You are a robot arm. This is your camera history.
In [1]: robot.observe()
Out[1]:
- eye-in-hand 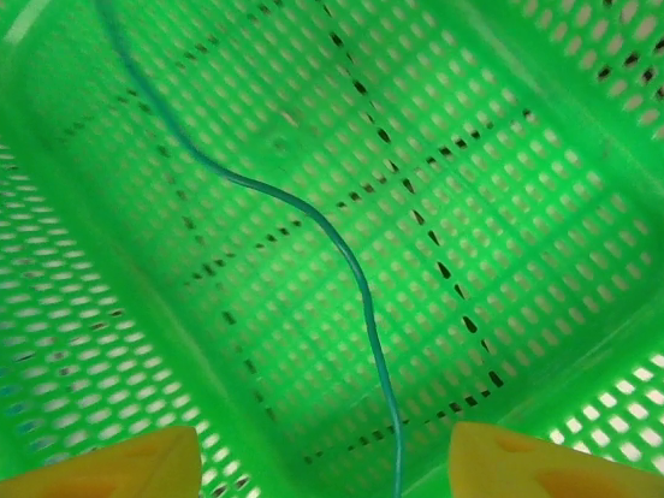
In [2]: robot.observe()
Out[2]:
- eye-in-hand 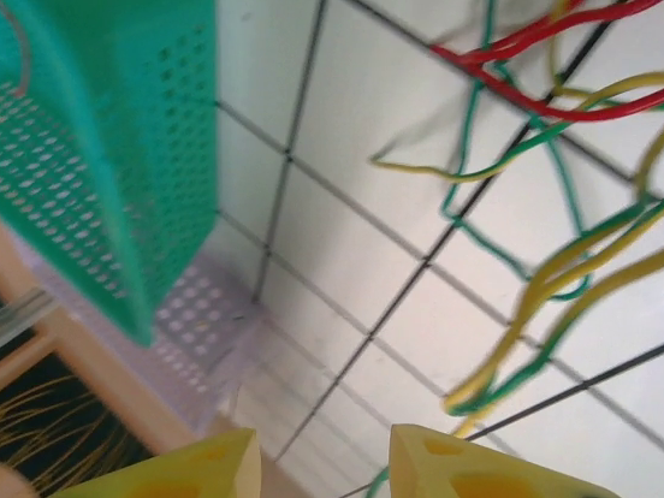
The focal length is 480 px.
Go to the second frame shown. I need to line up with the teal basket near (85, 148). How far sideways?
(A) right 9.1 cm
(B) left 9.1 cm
B
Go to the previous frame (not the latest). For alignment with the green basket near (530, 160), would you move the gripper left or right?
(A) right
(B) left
A
